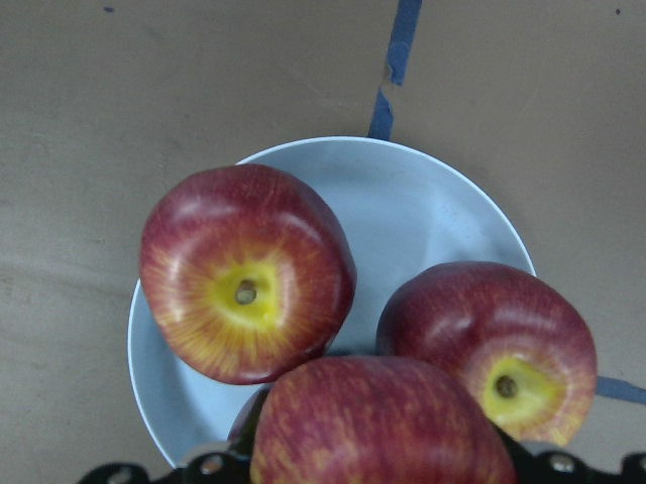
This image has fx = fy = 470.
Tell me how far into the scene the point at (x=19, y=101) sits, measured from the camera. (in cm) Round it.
20 centimeters
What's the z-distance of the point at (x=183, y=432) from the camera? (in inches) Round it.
9 inches
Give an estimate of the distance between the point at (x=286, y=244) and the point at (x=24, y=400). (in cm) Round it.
17 centimeters
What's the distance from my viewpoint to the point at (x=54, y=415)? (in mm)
226 millimeters
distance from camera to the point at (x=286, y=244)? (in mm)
147 millimeters
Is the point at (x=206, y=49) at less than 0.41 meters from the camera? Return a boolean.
True
